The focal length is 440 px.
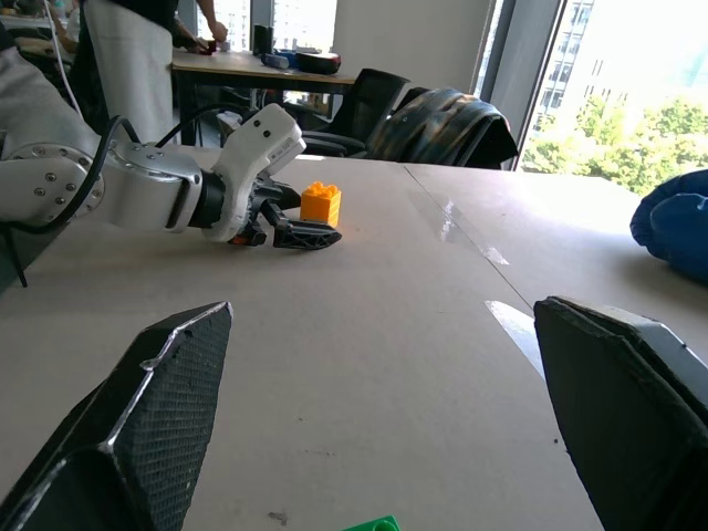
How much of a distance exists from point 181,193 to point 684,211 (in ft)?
1.628

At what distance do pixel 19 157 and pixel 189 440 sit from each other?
11.05 inches

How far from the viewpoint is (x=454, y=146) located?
0.936 metres

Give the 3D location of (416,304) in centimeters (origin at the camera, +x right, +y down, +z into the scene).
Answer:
(5.8, 3.2, 36.5)

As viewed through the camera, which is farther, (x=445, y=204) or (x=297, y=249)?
(x=445, y=204)

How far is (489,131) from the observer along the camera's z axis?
94.9 cm

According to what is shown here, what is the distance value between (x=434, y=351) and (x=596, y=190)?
597 millimetres

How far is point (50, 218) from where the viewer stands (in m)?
0.291

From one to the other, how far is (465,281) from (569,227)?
0.250 m

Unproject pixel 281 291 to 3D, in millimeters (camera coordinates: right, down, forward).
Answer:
(-52, 20, 355)

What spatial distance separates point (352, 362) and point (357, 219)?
0.250 m

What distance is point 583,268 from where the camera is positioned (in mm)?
467

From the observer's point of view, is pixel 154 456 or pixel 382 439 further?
pixel 382 439

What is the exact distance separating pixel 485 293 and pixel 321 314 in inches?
6.11

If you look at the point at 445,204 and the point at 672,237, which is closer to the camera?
the point at 672,237

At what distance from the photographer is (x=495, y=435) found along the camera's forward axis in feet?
0.823

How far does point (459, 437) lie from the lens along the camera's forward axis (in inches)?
9.74

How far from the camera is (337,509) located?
203 millimetres

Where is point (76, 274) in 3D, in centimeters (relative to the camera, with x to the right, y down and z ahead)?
(-20.8, 0.7, 34.0)

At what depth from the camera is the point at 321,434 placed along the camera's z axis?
24.0 centimetres

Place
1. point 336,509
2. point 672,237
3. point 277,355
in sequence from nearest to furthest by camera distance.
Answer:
1. point 336,509
2. point 277,355
3. point 672,237

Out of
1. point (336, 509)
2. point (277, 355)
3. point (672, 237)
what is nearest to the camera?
point (336, 509)

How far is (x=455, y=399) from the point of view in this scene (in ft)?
0.897
